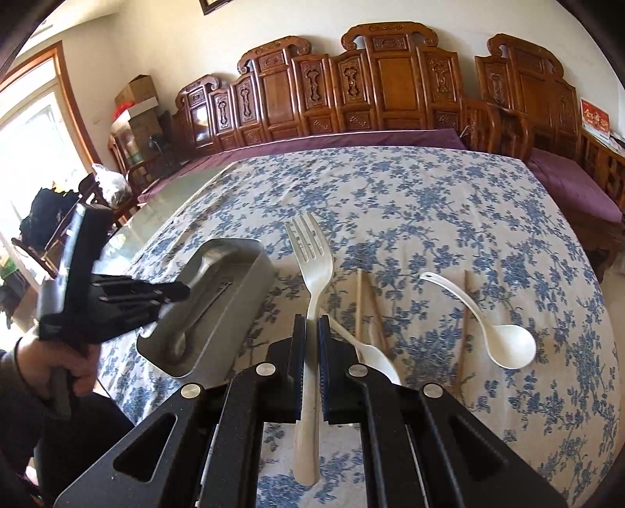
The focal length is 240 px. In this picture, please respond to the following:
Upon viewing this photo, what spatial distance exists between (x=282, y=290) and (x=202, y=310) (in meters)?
0.126

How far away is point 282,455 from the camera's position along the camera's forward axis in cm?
17.1

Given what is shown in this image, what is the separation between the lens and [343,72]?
3.251 ft

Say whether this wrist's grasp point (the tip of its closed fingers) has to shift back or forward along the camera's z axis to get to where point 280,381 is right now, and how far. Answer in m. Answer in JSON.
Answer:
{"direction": "back", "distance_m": 0.052}

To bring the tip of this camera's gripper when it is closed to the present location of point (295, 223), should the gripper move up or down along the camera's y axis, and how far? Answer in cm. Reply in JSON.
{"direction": "up", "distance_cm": 6.7}

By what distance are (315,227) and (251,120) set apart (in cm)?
153.5

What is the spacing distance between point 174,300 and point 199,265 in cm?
12.0

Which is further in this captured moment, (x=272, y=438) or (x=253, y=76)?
(x=253, y=76)

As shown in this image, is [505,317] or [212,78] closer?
[505,317]

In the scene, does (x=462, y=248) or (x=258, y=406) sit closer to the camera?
(x=258, y=406)

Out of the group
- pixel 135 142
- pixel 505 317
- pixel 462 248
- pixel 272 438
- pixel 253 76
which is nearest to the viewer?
pixel 272 438

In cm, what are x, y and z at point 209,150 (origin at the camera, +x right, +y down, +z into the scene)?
(-77.9, -87.3, 158.9)

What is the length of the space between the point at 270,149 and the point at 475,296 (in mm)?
1257

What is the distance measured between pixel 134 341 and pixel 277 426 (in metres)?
0.286

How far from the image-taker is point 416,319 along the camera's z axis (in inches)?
9.60

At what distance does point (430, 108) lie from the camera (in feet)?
3.034

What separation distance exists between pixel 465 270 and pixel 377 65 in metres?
1.225

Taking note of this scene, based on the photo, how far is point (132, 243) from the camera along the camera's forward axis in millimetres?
580

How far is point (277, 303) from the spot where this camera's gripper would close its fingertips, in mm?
183

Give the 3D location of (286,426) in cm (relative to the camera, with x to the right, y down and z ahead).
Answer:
(-2.4, 15.6, 19.2)

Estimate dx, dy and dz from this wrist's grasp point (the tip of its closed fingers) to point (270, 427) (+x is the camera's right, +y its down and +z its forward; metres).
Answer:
(-0.041, 0.123, 0.064)

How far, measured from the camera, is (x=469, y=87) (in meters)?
0.778

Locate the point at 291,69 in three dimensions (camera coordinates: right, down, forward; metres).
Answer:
(-0.112, -1.134, 1.064)

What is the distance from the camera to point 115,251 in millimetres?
589

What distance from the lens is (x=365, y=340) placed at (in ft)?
0.792

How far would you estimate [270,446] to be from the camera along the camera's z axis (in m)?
0.178

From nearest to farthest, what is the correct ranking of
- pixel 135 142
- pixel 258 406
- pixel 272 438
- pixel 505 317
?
pixel 258 406, pixel 272 438, pixel 505 317, pixel 135 142
